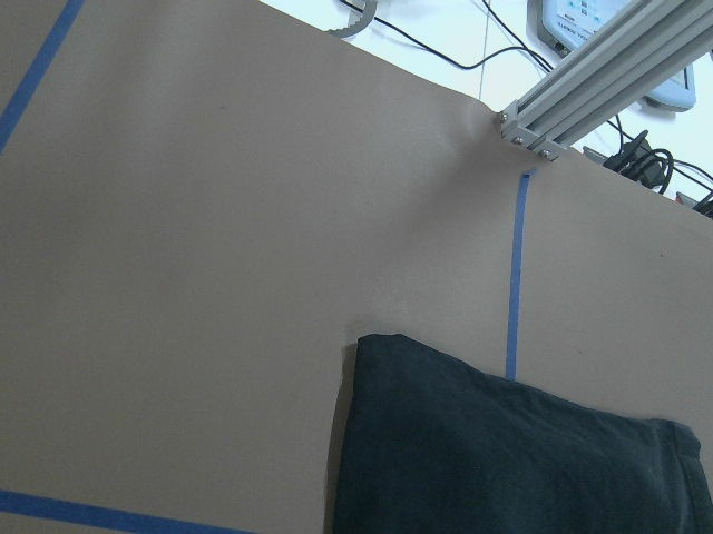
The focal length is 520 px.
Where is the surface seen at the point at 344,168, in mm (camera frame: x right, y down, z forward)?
(-10, -83, 421)

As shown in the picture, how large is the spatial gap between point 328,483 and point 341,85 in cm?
31.8

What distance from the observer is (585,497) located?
15.93 inches

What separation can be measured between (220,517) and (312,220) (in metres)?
0.210

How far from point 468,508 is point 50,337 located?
0.293 metres

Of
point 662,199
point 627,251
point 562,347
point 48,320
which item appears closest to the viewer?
point 48,320

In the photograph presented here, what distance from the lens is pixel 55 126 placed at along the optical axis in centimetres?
34.1

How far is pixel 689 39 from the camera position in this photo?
367 mm

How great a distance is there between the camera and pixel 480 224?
18.05 inches

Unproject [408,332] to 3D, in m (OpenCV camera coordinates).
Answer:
(0.039, 0.048, 0.399)

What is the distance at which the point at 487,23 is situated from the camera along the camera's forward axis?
71.8cm

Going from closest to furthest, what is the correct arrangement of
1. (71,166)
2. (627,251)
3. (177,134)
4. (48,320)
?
(48,320), (71,166), (177,134), (627,251)

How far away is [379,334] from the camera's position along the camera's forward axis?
1.263 ft

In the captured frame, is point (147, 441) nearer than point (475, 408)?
Yes

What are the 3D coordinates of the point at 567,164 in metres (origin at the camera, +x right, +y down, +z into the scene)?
(0.215, -0.108, 0.529)

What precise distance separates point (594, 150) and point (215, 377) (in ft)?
1.961

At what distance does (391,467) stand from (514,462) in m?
0.101

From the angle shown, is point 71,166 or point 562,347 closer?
point 71,166

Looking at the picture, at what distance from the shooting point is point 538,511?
1.264ft

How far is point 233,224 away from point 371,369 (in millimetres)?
143

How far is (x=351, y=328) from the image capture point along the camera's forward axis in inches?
14.98

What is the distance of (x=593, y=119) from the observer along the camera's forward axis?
0.455 metres

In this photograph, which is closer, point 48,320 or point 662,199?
point 48,320
